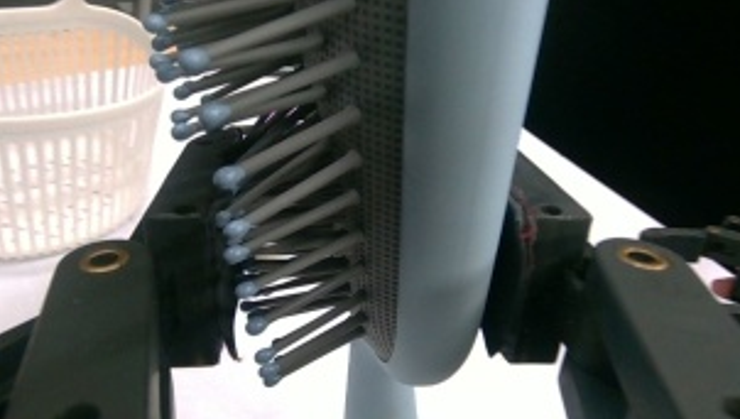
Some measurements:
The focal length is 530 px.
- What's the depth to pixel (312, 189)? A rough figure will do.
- 80 mm
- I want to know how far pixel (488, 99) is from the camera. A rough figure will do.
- 68 mm
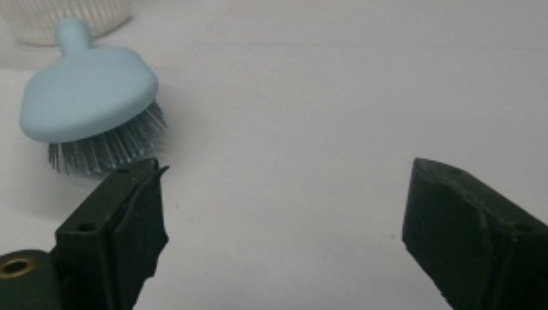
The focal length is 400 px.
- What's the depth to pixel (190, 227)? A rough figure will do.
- 175 mm
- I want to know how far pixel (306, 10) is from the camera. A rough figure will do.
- 364 mm
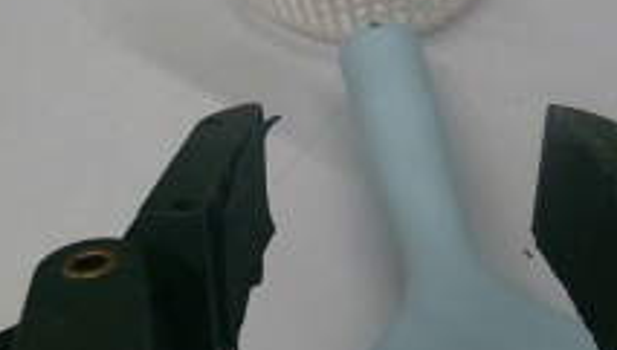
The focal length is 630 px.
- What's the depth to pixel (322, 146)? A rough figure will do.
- 231 mm
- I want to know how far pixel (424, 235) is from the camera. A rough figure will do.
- 177 mm
